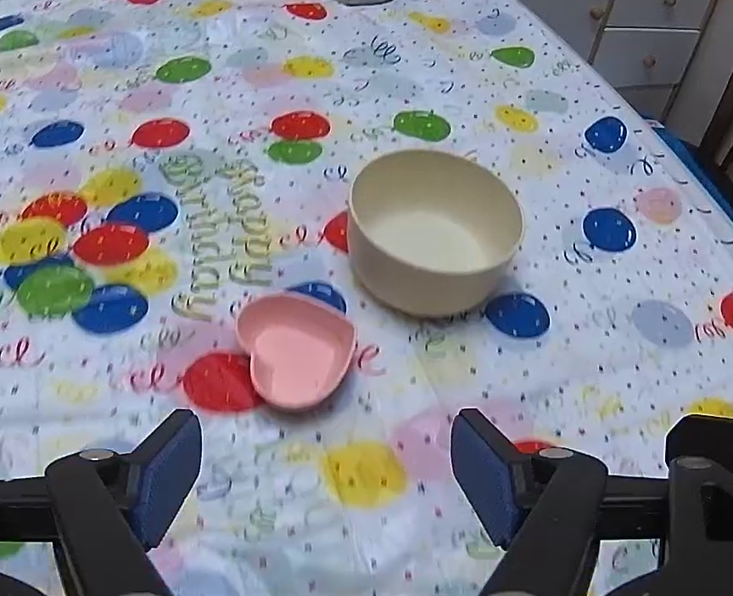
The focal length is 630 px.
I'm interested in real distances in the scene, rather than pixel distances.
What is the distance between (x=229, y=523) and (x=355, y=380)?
10.9 cm

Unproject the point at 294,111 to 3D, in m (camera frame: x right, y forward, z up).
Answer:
(-0.059, 0.511, 0.155)

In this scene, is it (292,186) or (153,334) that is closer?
(153,334)

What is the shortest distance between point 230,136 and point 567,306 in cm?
28.4

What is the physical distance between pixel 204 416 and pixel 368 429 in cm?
9.0

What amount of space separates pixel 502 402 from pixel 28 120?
43.9 centimetres

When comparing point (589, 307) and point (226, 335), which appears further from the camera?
point (589, 307)

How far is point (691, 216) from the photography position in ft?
1.579

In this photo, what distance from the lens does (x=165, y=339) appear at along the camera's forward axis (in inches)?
14.30

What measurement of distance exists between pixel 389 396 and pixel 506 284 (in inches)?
4.80

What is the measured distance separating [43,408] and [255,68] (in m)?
0.361

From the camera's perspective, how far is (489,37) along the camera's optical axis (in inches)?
24.81

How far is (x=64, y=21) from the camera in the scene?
55.8 cm

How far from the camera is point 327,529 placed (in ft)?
0.999

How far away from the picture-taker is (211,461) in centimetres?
32.1

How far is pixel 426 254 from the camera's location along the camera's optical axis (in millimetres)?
430

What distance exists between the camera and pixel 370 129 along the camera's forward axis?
1.670 feet

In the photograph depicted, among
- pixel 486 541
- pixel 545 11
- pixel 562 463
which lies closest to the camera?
pixel 562 463

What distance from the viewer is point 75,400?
1.079ft

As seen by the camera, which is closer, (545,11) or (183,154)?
(183,154)

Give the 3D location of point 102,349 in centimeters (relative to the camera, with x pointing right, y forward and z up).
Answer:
(-15.5, 35.2, -3.1)

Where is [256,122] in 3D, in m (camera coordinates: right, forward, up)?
(-0.088, 0.494, 0.141)

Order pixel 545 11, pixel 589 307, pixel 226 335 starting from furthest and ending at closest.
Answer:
pixel 545 11, pixel 589 307, pixel 226 335
